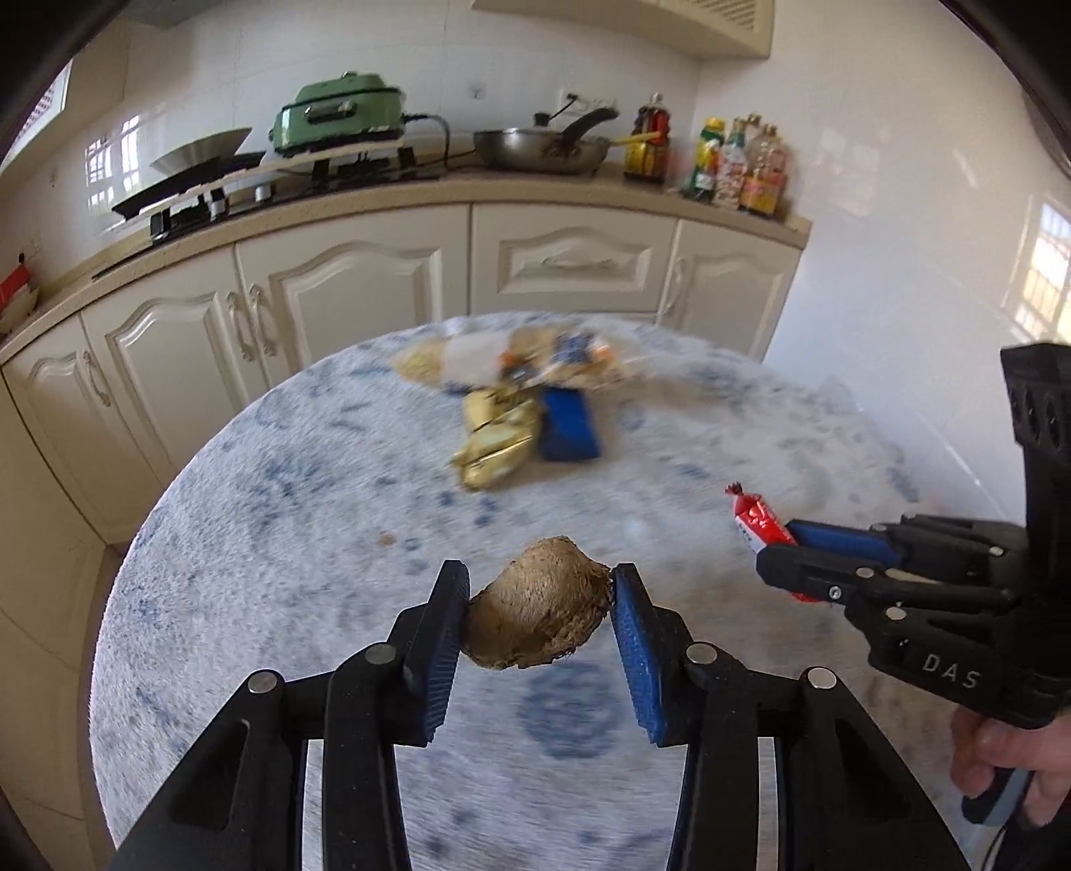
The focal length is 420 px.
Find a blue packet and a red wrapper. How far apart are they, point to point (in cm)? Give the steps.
Blue packet: at (569, 429), depth ≈ 23.5 cm
Red wrapper: at (754, 520), depth ≈ 16.0 cm
Difference across the image ≈ 8.5 cm
Depth difference = 23.5 − 16.0 = 7.5 cm
Distance = √(difference across the image² + depth difference²) = √(8.5² + 7.5²) = 11.3 cm
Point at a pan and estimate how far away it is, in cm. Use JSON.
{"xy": [543, 145], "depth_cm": 66.9}
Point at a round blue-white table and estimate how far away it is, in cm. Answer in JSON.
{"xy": [302, 537], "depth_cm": 18.1}
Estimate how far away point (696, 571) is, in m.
0.185
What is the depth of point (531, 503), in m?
0.208
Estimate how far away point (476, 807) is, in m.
0.108
